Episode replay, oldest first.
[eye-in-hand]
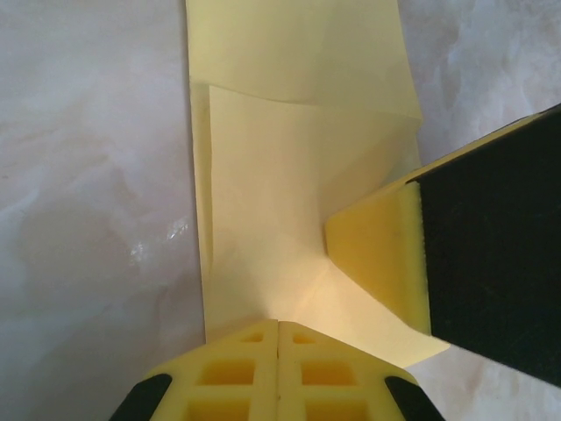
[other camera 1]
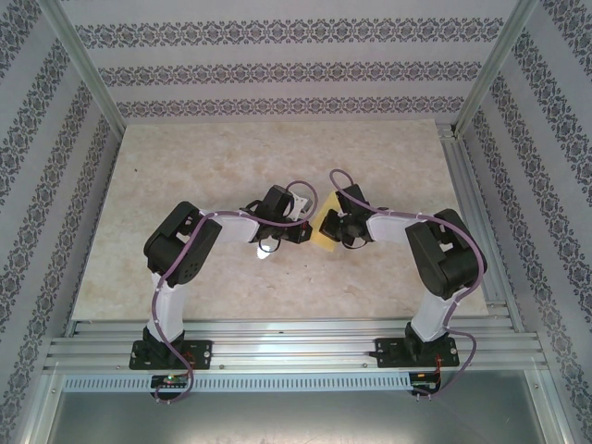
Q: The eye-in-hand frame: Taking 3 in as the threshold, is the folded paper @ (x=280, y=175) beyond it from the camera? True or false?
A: True.
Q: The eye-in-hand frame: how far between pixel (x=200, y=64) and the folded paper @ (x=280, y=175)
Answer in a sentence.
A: The folded paper @ (x=280, y=175) lies at a distance from pixel (x=200, y=64) of about 1.5 in.
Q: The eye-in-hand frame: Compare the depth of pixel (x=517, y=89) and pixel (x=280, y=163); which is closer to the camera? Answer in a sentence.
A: Of pixel (x=517, y=89) and pixel (x=280, y=163), nearest the camera position is pixel (x=280, y=163).
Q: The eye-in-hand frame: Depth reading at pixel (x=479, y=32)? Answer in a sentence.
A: Pixel (x=479, y=32) has a depth from the camera of 7.2 in.
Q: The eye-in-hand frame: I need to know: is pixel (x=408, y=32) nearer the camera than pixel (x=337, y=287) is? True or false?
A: False.
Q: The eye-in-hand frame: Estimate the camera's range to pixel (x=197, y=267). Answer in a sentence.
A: The distance between the lens and pixel (x=197, y=267) is 3.5 in.
